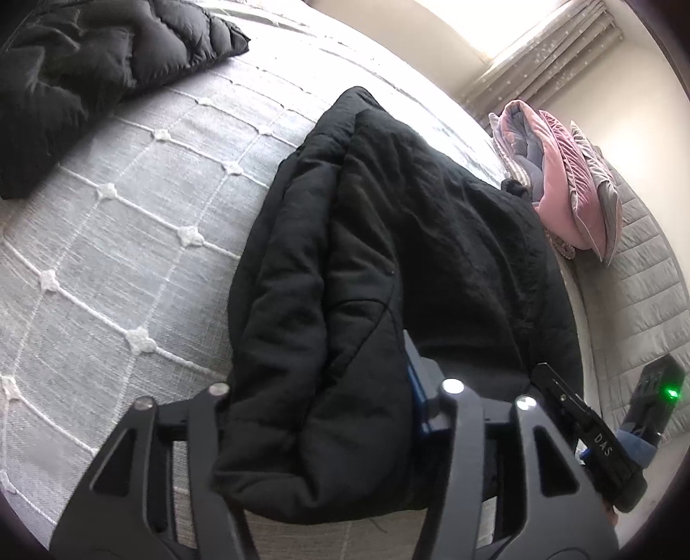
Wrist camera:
Which sits in front relative to the camera, the black padded coat at column 410, row 241 or the spot at column 537, row 123?
=> the black padded coat at column 410, row 241
I need to know: is the spot at column 174, row 361 over 30 centimeters from the camera? True or false?
=> false
Distance from camera: which is greater, the spot at column 403, row 427 or the bed at column 108, row 241?
=> the bed at column 108, row 241
Does the camera see the spot at column 252, row 476 from a shorter distance than the spot at column 195, row 116? True or false?
=> true
Looking from the camera, how much further away is the spot at column 549, row 217 than the spot at column 171, row 385, in centimetres?
=> 57.3 centimeters
How far apart are the bed at column 108, row 241 and the black padded coat at column 410, row 241 in real space, point to point, in centimetres?
=> 16.6 centimeters
